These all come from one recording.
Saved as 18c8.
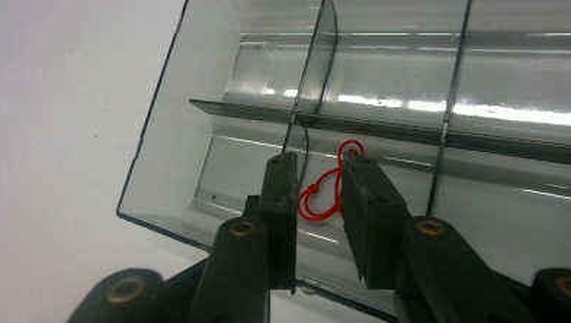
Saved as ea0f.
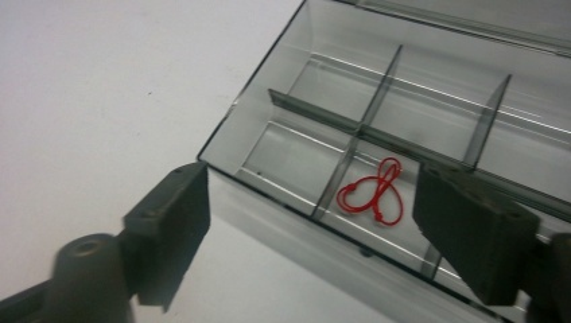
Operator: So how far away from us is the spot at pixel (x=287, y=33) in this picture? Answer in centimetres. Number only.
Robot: 16.8
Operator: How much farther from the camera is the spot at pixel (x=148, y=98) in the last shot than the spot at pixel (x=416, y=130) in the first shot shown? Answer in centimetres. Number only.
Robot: 10.1
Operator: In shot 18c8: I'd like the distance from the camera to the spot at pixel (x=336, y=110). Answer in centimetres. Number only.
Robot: 15.1
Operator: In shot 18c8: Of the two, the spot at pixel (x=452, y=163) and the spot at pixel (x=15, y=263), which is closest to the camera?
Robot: spot at pixel (x=452, y=163)
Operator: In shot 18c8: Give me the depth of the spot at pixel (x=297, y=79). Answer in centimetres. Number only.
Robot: 16.5
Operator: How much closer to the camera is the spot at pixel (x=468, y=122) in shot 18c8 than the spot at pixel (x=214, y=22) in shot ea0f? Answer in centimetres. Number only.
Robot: 11.9
